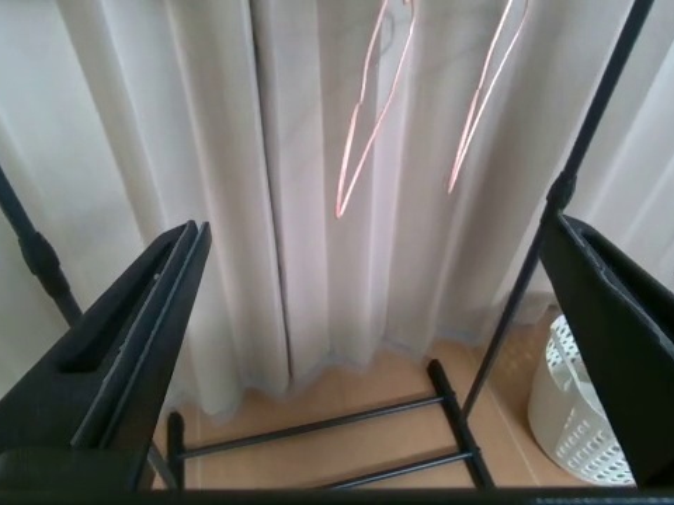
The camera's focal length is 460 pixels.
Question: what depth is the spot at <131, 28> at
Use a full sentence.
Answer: In camera coordinates, the spot at <131, 28> has a depth of 62.1 centimetres.

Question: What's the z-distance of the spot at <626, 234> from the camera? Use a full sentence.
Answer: From the viewpoint of this photo, the spot at <626, 234> is 127.0 centimetres away.

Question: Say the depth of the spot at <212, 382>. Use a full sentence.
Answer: The depth of the spot at <212, 382> is 121.0 centimetres.

